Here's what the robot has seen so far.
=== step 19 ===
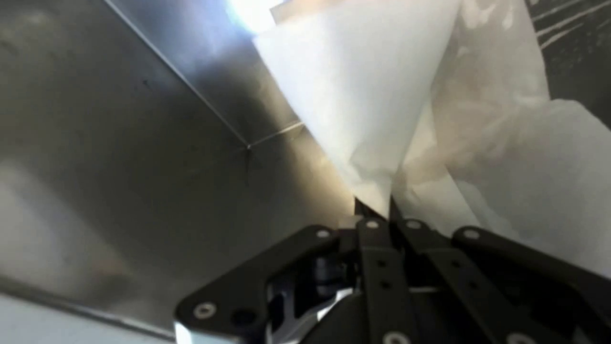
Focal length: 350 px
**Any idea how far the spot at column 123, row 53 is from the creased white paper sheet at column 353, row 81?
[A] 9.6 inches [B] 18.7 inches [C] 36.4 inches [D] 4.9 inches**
D

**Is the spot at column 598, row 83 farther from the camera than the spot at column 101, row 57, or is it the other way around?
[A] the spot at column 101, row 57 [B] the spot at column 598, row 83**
B

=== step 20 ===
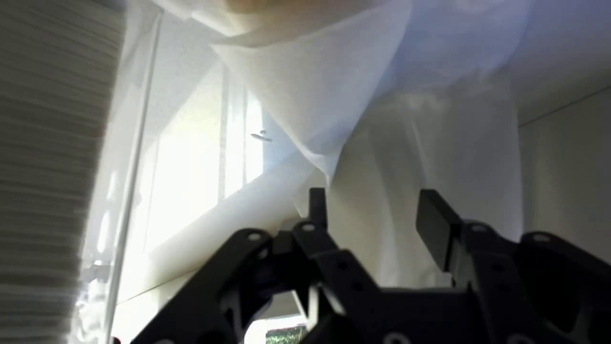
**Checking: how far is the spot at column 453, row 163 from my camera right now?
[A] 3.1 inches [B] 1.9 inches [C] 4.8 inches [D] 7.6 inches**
D

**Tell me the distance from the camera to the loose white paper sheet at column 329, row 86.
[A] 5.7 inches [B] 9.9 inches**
A

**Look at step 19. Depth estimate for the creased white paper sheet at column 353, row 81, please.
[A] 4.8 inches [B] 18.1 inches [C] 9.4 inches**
A

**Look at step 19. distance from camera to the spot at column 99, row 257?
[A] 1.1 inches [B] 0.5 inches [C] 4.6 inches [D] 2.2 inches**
C

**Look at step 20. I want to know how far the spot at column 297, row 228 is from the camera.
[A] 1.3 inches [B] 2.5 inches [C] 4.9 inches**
C

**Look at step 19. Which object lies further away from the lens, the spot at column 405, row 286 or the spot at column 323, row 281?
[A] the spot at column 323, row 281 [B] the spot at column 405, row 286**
A

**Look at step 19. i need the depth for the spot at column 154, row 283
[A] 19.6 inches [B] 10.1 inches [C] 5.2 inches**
C

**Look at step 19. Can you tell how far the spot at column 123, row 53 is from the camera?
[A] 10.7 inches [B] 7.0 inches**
B

